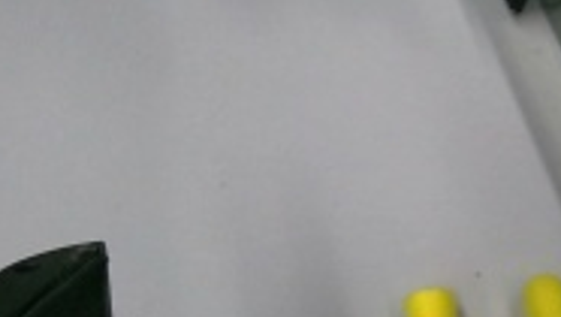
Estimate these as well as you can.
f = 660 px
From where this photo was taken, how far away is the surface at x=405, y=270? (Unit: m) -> Approximately 0.16 m
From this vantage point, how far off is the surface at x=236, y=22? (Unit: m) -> Approximately 0.21 m
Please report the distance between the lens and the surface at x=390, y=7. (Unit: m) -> Approximately 0.21 m
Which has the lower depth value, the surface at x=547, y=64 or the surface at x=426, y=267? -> The surface at x=426, y=267
